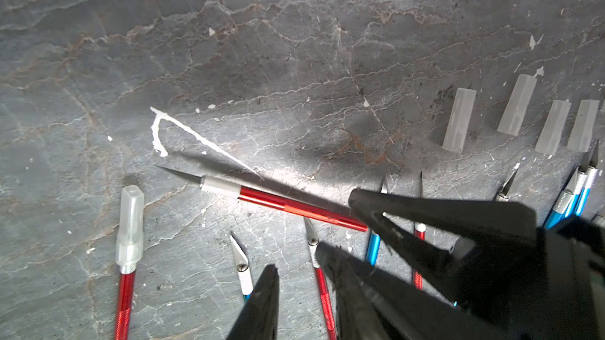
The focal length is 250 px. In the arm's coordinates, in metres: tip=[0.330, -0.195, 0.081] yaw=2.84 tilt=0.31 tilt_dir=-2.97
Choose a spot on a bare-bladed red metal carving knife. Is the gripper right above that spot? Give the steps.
Bare-bladed red metal carving knife: pixel (283, 202)
Spot straight below the gripper: (277, 189)
Error right in the image ~ 0.003 m
Error up in the image ~ -0.007 m
Image right, in the arm's axes = (cos(yaw), sin(yaw)) = (cos(2.84), sin(2.84)) = (-0.955, 0.297)
Image up, in the arm's axes = (-sin(yaw), cos(yaw)) = (-0.297, -0.955)
Move = error right * image right + error up * image up = 0.003 * (-0.955, 0.297) + (-0.007) * (-0.297, -0.955) = (-0.001, 0.008) m
New position = tip + move = (0.330, -0.195) + (-0.001, 0.008) = (0.329, -0.187) m
Distance to move = sqrt((-0.001)**2 + 0.008**2) = 0.008 m
Lined up (within 0.02 m)? 0.008 < 0.02, so yes
